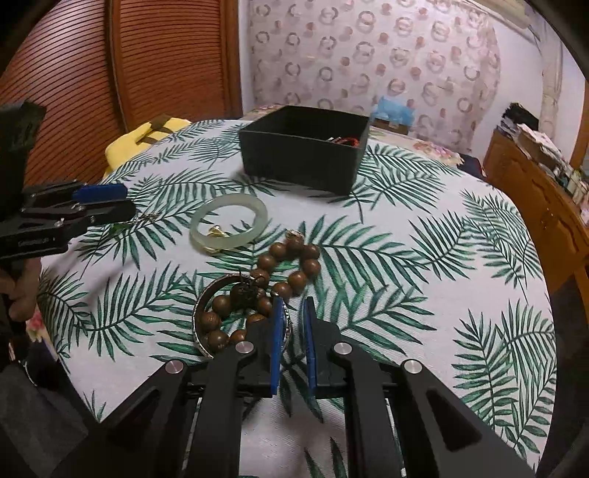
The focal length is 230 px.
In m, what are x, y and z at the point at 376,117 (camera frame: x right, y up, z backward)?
(0.711, 1.122, -1.618)

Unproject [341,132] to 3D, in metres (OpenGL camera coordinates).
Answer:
(0.067, 0.161, -0.282)

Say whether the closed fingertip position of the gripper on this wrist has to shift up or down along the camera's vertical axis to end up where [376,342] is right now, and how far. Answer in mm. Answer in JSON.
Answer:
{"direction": "down", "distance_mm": 23}

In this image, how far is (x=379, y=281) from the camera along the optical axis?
0.520 feet

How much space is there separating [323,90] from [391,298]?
85.29 inches

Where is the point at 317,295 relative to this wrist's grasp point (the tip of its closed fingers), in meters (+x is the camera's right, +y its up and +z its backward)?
(0.015, 0.004, -0.023)

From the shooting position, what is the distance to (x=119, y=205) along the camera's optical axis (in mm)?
131

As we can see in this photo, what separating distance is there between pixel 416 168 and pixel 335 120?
13.4cm

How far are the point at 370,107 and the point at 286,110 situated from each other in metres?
1.90

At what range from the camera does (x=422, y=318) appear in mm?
136

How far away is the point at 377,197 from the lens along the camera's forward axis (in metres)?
0.23

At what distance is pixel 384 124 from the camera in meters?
1.55

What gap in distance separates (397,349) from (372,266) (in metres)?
0.07

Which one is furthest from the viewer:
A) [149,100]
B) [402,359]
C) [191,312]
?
[149,100]

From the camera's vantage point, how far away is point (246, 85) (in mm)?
1849

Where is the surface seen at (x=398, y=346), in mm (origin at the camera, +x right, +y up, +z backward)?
(67, -63, -125)

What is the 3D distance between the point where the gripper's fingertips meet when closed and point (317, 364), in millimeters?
56

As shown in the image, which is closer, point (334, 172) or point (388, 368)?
point (388, 368)

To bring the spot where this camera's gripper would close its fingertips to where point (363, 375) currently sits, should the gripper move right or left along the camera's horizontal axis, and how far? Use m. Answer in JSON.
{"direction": "right", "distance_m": 0.022}

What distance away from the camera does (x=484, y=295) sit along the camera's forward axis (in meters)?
0.14

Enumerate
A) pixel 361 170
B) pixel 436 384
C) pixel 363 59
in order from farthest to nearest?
pixel 363 59 → pixel 361 170 → pixel 436 384

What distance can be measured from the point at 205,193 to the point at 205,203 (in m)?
0.02

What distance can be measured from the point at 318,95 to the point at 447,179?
200.2 cm

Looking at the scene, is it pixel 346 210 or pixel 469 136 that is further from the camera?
pixel 469 136

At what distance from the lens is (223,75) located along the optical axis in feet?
3.33

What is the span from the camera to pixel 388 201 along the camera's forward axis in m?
0.22

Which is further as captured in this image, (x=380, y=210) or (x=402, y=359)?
(x=380, y=210)
